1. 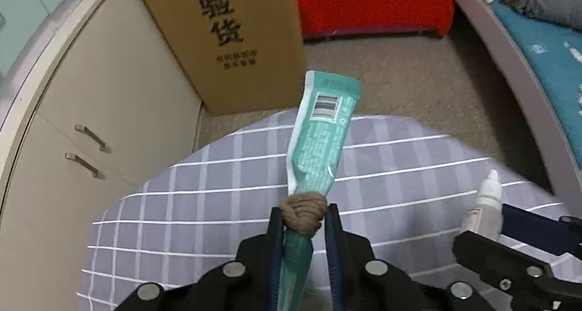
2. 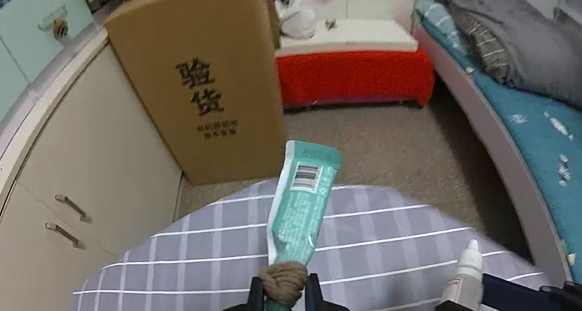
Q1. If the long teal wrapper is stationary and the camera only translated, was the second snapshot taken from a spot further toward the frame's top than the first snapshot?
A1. yes

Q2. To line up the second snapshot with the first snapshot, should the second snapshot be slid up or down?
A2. up

